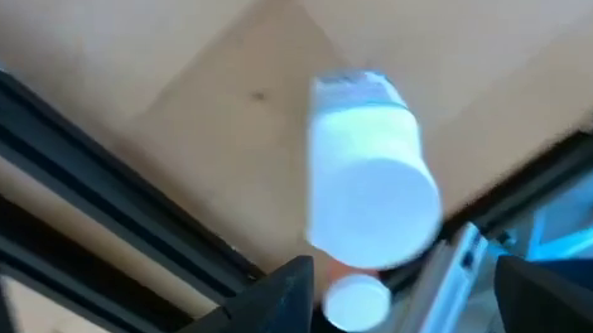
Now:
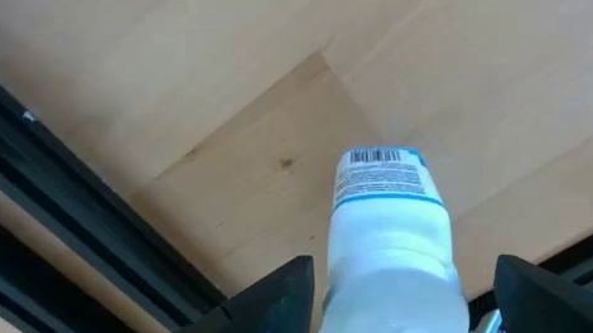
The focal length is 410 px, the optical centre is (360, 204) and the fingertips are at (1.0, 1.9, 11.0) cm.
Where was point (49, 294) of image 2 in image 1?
[53, 251]
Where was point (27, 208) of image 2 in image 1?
[16, 163]
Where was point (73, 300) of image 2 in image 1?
[76, 255]
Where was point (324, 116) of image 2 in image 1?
[291, 45]
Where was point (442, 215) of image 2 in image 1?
[409, 119]
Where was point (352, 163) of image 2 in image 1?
[321, 86]
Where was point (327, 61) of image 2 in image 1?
out of view
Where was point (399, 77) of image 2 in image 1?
out of view
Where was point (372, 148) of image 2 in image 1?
[339, 72]
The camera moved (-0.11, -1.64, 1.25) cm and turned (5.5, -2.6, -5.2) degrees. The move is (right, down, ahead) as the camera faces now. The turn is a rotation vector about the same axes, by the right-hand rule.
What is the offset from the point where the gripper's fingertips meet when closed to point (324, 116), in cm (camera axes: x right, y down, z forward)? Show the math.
Match in image 1: (291, 45)
Lens distortion: small
Corrected for the turn = (291, 45) rotated by (-5.5, 2.6, 5.2) degrees = (324, 85)
Parallax in y = 85 - 116 = -31 px
Pixels from centre = 85 - 204 = -119 px
Depth = (focal length * move down - pixels from centre * move ahead) / parallax = (410 * (-1.64) - (-119) * 1.25) / (-31) = (-672.4 - (-148.75)) / (-31) = -523.65 / (-31) = 16.9 cm
Right of the camera = (x - centre x) * depth / focal length = (324 - 360) * 16.9 / 410 = -1.5 cm
Down from the camera = (y - centre y) * depth / focal length = (116 - 204) * 16.9 / 410 = -3.6 cm
From the fingertips = (right, down, depth) - fingertips = (-1.5, -3.6, 16.9) - (1.0, 1.9, 11.0) = (-2.5, -5.5, 5.9) cm
Between the fingers? no
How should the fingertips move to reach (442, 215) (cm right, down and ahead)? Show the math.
Match in image 1: (409, 119)
Lens distortion: small
Corrected for the turn = (409, 119) rotated by (-5.5, 2.6, 5.2) degrees = (433, 164)
Parallax in y = 164 - 215 = -51 px
Pixels from centre = 164 - 204 = -40 px
Depth = (focal length * move down - pixels from centre * move ahead) / parallax = (410 * (-1.64) - (-40) * 1.25) / (-51) = (-672.4 - (-50)) / (-51) = -622.4 / (-51) = 12.2 cm
Right of the camera = (x - centre x) * depth / focal length = (442 - 360) * 12.2 / 410 = 2.4 cm
Down from the camera = (y - centre y) * depth / focal length = (215 - 204) * 12.2 / 410 = 0.3 cm
From the fingertips = (right, down, depth) - fingertips = (2.4, 0.3, 12.2) - (1.0, 1.9, 11.0) = (1.4, -1.6, 1.2) cm
Between the fingers? no
